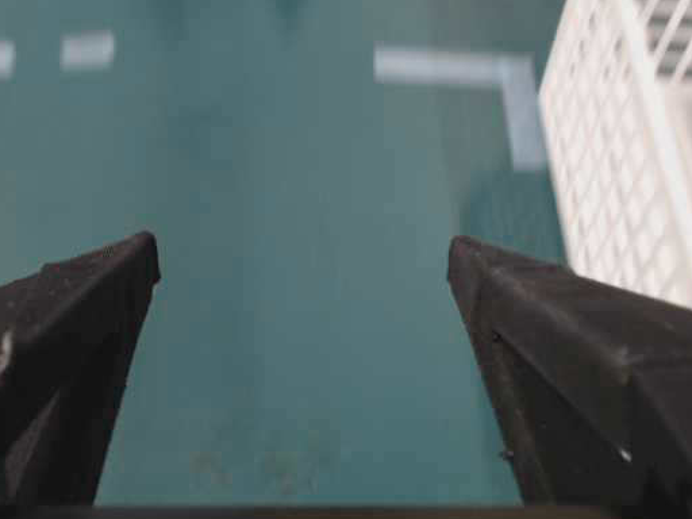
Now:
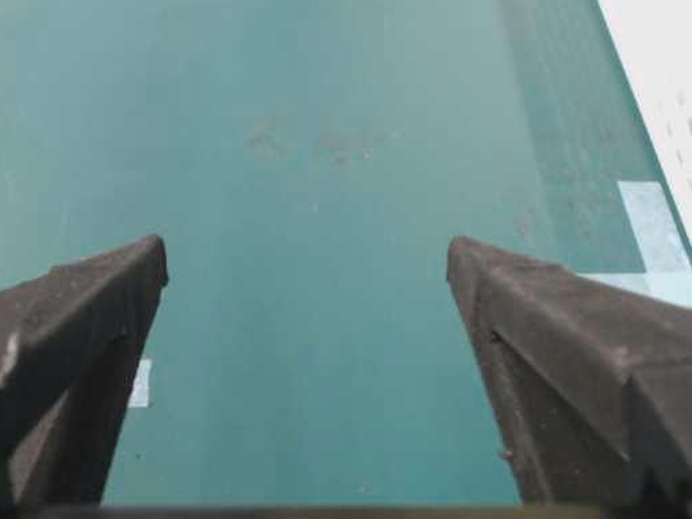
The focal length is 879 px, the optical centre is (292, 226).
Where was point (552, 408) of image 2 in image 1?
on the gripper
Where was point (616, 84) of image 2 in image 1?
hidden
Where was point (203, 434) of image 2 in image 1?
out of view
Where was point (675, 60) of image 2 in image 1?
hidden
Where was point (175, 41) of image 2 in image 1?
hidden
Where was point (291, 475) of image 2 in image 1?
out of view
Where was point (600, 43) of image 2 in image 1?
hidden
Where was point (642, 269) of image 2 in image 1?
out of view
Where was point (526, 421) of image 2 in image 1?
on the gripper
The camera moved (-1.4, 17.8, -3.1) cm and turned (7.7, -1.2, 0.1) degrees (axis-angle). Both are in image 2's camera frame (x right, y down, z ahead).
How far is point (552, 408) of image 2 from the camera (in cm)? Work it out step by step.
In image 1: it moves with the camera, so can't triangulate
Depth ≈ 12.5 cm
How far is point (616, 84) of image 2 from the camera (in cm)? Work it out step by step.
In image 1: hidden, so can't triangulate
Depth ≈ 40.6 cm
